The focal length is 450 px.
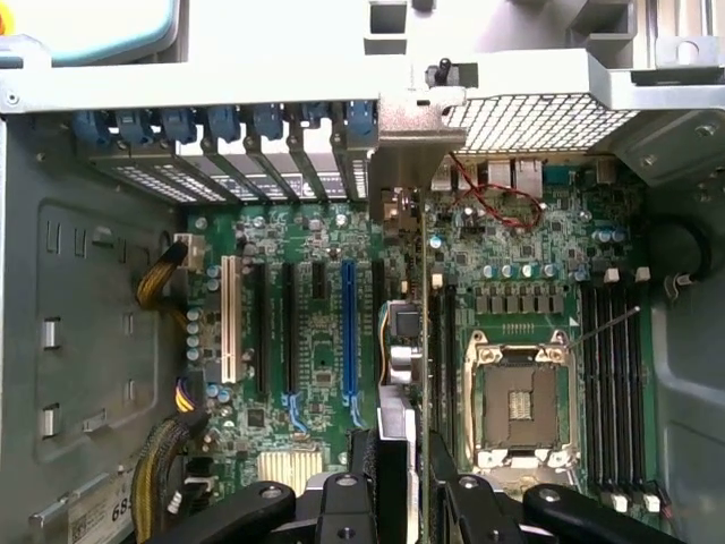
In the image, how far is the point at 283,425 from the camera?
0.31 meters

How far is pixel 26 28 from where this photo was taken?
0.31 m

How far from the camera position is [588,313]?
0.30m

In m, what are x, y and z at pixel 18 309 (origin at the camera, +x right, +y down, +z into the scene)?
(-0.138, 0.013, 0.178)

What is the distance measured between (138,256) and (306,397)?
14.3 cm

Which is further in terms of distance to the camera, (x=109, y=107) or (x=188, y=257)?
(x=188, y=257)

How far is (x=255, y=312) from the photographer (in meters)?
0.31

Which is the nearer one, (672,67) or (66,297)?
(672,67)

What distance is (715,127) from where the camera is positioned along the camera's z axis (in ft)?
0.62

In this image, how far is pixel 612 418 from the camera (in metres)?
0.30

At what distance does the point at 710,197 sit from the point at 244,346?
0.983ft

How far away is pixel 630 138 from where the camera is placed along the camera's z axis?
0.24 m

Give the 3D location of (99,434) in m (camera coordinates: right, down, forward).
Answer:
(-0.135, 0.081, 0.227)

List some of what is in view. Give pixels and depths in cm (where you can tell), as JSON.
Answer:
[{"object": "flat green gpu", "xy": [402, 353]}, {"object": "large green motherboard", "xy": [531, 243], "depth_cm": 31.0}]

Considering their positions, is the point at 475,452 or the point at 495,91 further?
the point at 475,452

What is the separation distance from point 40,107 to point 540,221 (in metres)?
0.29

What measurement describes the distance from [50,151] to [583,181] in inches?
12.35

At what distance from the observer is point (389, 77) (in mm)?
164
